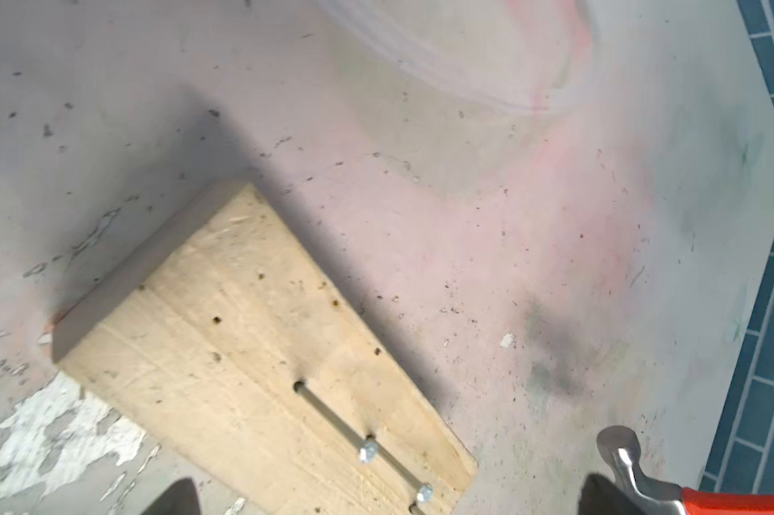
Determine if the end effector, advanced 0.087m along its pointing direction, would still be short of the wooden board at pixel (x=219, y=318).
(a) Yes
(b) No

b

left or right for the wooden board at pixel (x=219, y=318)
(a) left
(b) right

a

